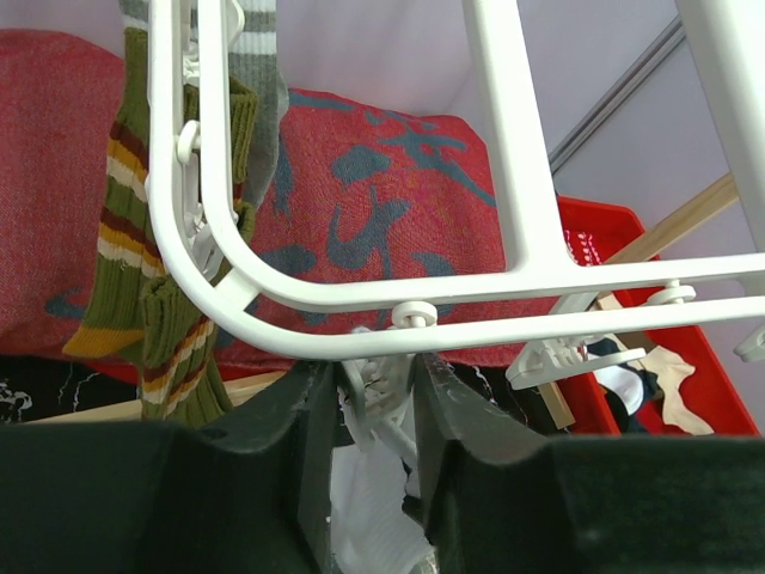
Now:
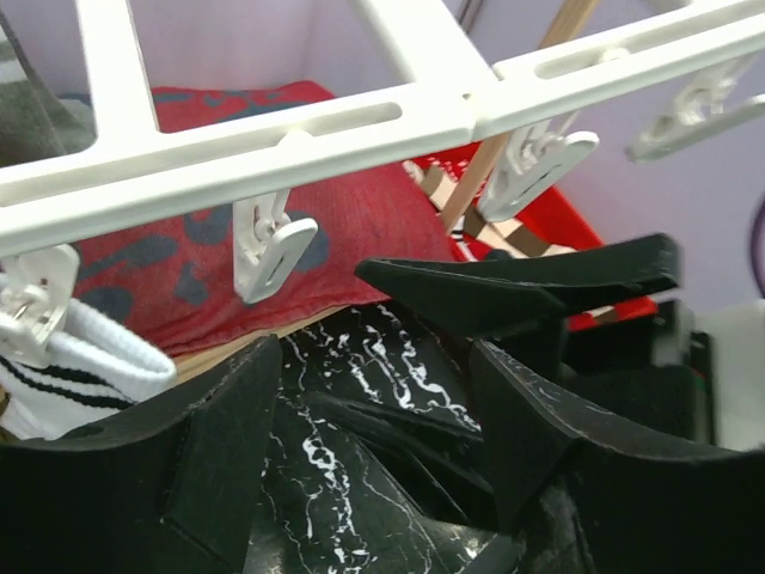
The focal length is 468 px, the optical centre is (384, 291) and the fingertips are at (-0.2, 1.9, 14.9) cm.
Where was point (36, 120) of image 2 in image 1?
[267, 98]
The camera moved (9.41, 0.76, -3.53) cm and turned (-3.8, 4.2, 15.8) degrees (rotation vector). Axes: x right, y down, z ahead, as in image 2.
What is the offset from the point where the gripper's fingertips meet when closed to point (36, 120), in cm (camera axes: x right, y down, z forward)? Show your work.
In image 1: (267, 98)
Lens distortion: small
With the camera's turn undone = (267, 98) rotated by (3.8, -4.2, -15.8) degrees = (171, 102)
Parallax in x = 171 − 36 = 135 px
Pixels from centre = 171 − 384 = -213 px
Depth = (focal length × move right − pixels from centre × move ahead) / parallax = (468 × 9.41 − (-213) × (-3.53)) / 135 = (4403.88 − 751.89) / 135 = 3651.99 / 135 = 27.1 cm
Right of the camera ≈ -20.5 cm
Down from the camera ≈ -10.0 cm
Offset = (right, down, depth) − fingertips = (-20.5, -10.0, 27.1) − (-0.2, 1.9, 14.9) = (-20.3, -11.9, 12.2) cm
Would the fingertips close on that exact spot? no
